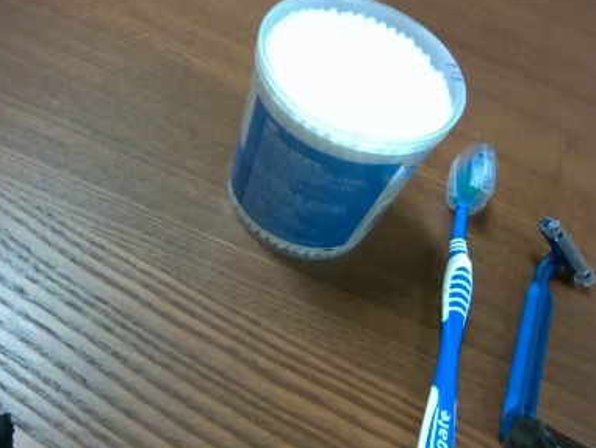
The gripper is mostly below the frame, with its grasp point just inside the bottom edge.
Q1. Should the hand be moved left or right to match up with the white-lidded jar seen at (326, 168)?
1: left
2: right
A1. 2

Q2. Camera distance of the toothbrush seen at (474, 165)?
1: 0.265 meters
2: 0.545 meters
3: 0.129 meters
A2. 1

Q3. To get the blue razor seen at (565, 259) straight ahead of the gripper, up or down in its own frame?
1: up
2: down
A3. 2

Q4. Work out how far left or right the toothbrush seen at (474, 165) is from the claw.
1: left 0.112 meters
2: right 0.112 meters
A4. 2

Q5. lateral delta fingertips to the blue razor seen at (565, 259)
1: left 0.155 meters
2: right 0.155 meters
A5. 2

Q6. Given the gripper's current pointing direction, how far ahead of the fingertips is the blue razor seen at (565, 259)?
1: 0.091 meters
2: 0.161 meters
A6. 2

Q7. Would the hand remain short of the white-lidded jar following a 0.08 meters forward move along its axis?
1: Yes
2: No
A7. 1

